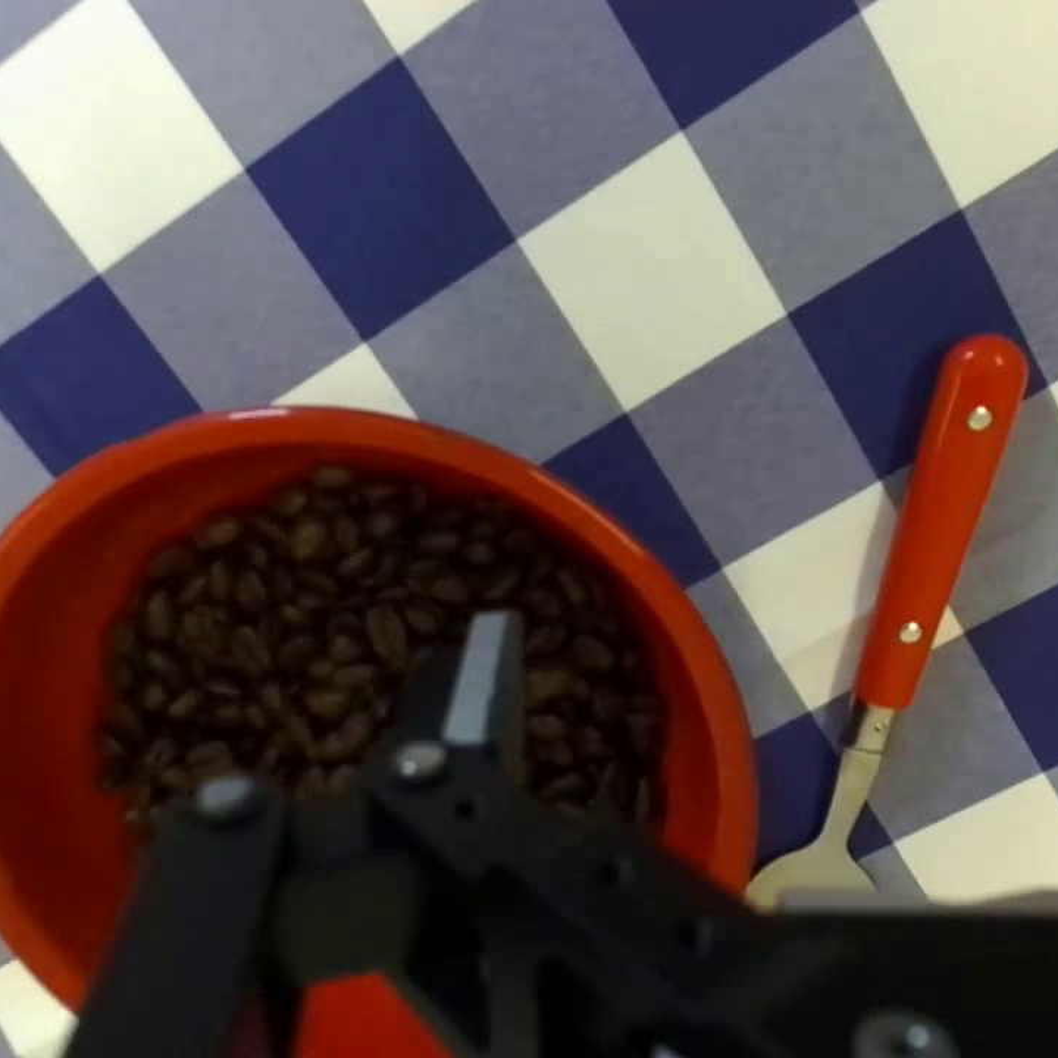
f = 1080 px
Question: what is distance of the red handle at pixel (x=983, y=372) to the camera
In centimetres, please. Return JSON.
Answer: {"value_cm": 22.9}

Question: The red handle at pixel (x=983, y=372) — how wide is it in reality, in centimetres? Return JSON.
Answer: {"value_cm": 1.6}

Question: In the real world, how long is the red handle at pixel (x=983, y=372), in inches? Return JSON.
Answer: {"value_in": 3.5}

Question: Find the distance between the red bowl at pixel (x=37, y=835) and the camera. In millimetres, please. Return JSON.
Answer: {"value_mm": 237}

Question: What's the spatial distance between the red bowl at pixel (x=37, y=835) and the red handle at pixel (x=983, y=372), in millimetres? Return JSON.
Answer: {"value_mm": 229}

